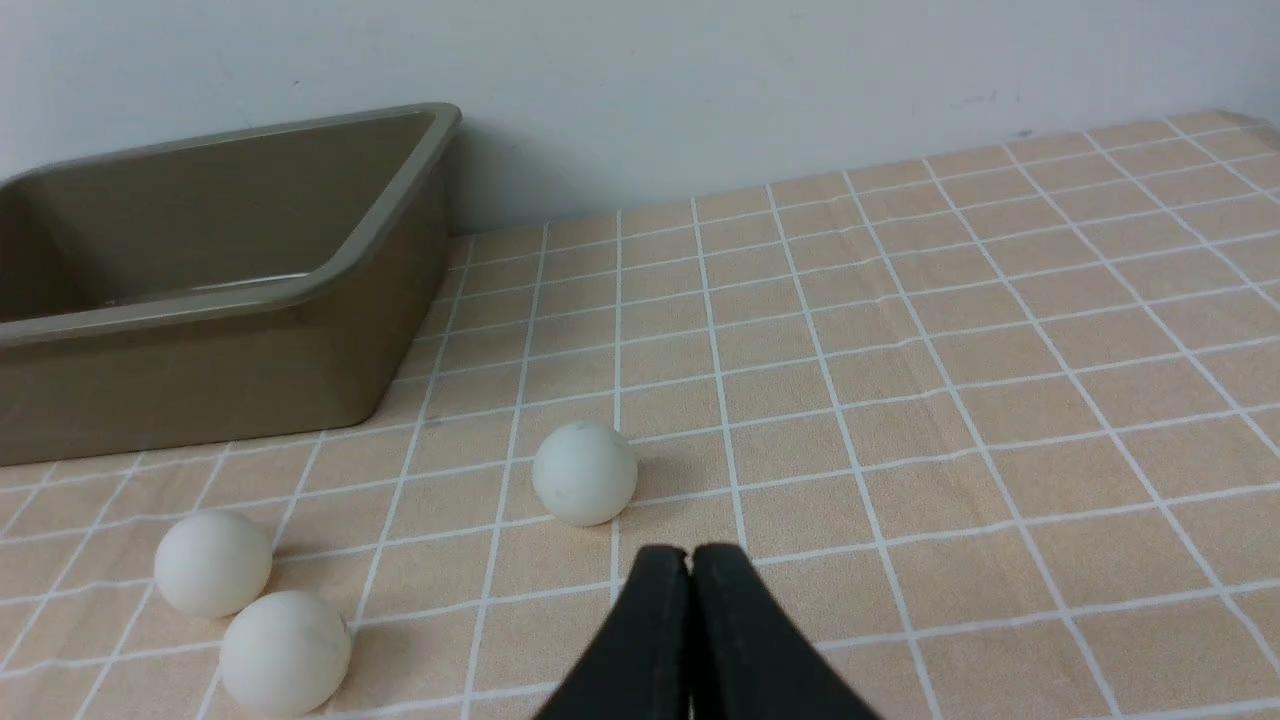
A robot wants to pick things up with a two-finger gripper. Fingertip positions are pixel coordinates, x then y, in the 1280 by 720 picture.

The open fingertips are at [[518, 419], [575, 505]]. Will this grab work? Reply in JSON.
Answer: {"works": false, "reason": "finger_hits_object"}

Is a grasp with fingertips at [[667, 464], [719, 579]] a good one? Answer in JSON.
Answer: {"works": false, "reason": "misses"}

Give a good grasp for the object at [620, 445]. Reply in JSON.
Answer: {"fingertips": [[519, 558], [659, 448]]}

